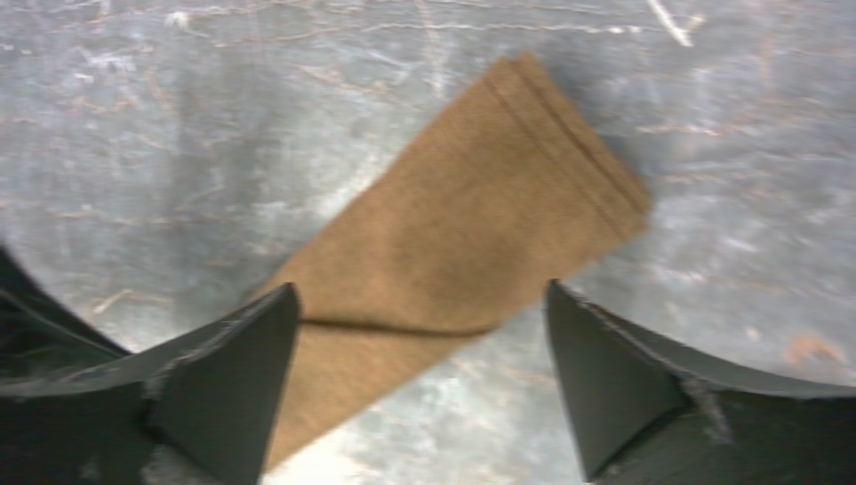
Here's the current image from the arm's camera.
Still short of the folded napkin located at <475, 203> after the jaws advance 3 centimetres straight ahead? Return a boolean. True
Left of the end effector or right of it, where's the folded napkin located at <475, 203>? Right
